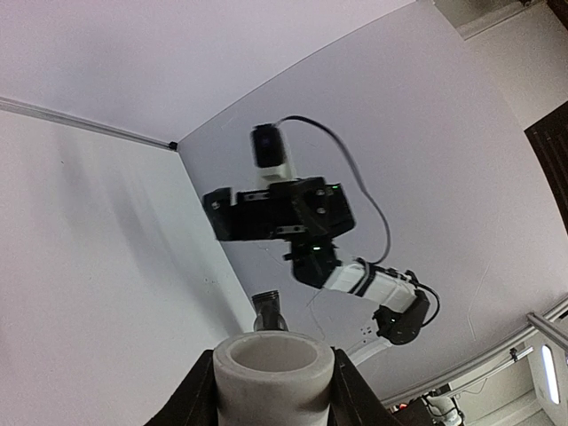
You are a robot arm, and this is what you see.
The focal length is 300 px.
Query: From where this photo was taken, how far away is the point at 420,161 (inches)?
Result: 30
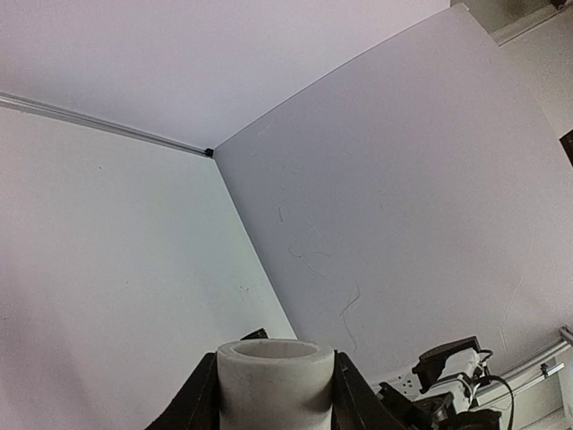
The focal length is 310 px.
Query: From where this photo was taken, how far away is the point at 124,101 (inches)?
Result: 23
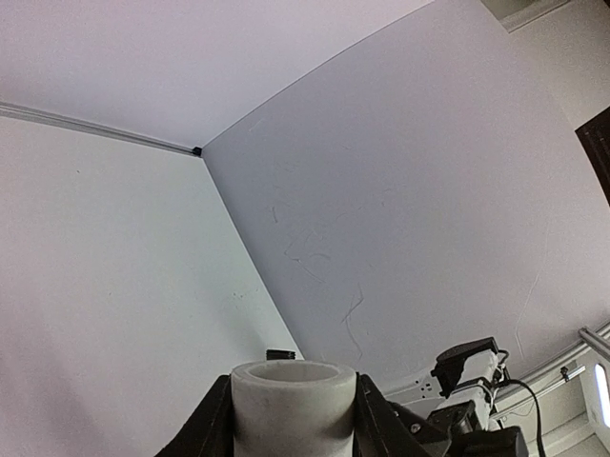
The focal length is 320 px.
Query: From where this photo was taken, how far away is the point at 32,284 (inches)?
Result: 13
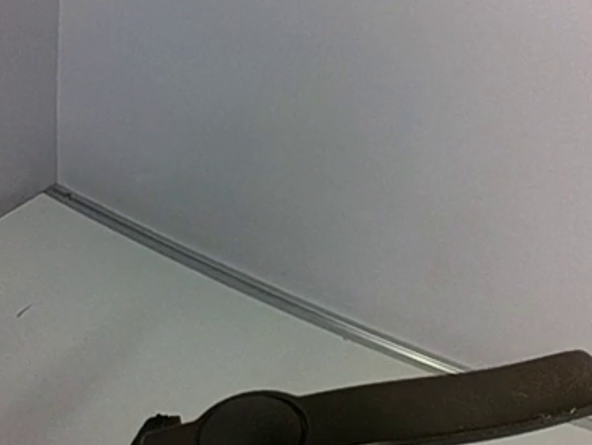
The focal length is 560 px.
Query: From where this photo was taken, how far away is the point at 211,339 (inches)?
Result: 24
